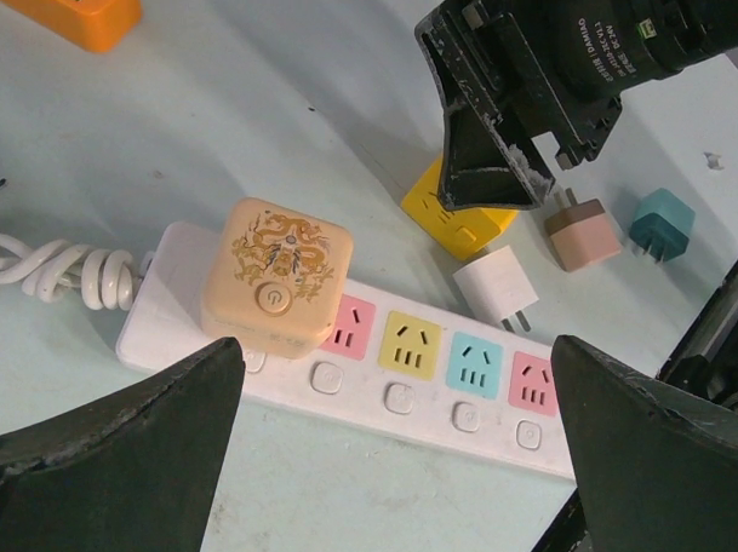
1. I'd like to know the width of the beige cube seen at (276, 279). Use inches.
2.2 inches.
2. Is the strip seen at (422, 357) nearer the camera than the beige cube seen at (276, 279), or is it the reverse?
The beige cube.
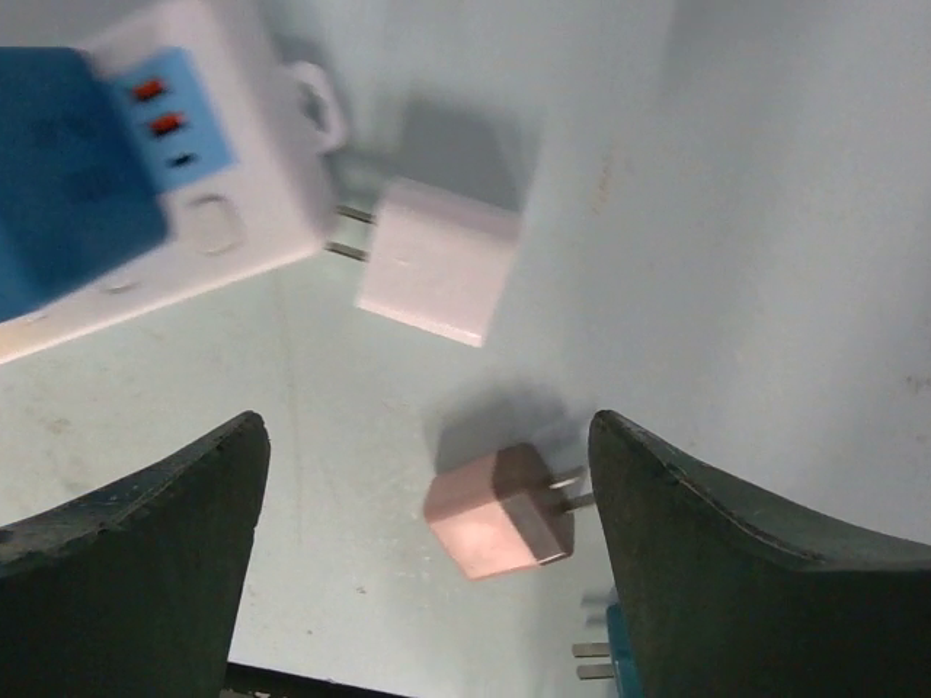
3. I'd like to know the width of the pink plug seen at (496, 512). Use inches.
2.0 inches.
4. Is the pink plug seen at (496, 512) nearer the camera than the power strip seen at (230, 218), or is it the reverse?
The power strip.
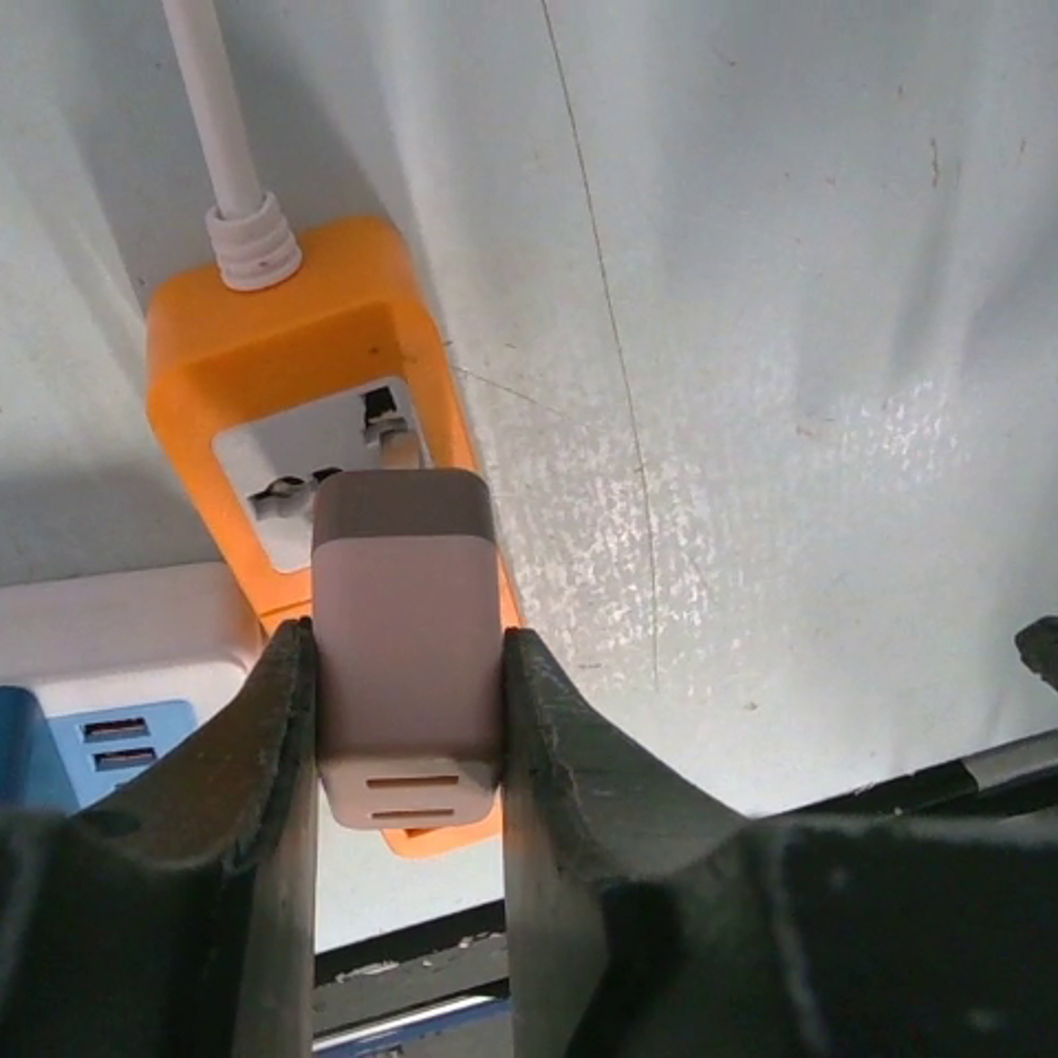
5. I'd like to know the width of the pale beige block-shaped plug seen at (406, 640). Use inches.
1.0 inches.
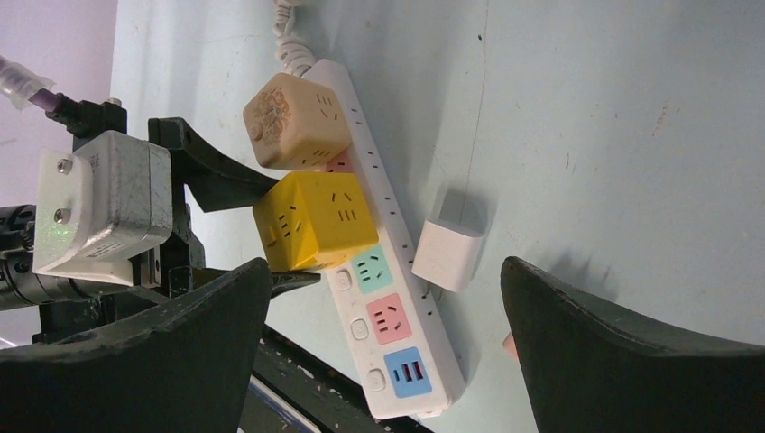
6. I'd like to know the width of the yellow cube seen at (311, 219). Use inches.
3.1 inches.
